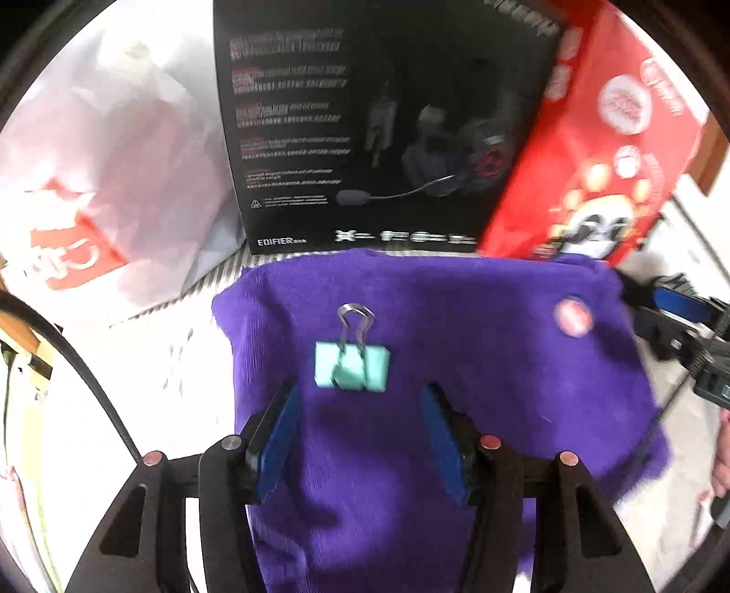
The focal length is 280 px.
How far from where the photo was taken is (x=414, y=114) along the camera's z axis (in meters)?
0.13

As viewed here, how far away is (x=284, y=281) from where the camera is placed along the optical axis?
170 mm

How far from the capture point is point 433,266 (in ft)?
0.60

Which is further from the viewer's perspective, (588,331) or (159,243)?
(588,331)

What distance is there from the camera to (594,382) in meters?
0.17

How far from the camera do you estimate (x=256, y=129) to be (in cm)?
13.2

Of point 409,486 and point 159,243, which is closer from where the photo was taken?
point 409,486

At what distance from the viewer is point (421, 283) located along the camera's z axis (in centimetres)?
18.7

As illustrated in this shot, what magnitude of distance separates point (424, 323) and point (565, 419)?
0.442 feet

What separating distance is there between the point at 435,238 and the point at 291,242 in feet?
0.40

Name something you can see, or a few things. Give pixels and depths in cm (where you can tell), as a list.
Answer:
- mint-green binder clip (351, 367): 15.8 cm
- white plastic bag (105, 174)
- purple cloth (411, 365): 16.9 cm
- black headset box (379, 123): 14.0 cm

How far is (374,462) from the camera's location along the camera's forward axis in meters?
0.14

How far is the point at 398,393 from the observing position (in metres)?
0.16

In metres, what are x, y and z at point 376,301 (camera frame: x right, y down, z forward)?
(0.010, -0.009, 0.180)

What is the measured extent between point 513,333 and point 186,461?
0.702 ft

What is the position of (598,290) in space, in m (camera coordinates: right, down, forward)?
(0.227, -0.025, 0.194)

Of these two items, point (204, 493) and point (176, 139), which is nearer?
point (204, 493)

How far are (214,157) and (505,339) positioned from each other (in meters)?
0.24
